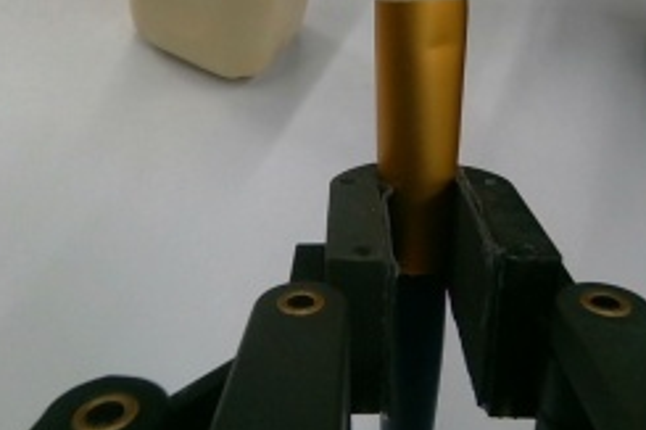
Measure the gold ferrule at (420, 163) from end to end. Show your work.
Physical size: about 4.2 cm
Endpoints: (420, 1), (420, 273)
Size in the image = 273 - 1 = 272 px
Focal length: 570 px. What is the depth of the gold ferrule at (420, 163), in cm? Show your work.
Distance = focal length * physical size / size in the image = 570 * 4.2 / 272 = 8.8 cm
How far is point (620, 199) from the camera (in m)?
0.346
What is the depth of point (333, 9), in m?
0.386
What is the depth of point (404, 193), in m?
0.089
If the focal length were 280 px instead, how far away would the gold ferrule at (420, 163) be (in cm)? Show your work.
Distance = focal length * physical size / size in the image = 280 * 4.2 / 272 = 4.3 cm
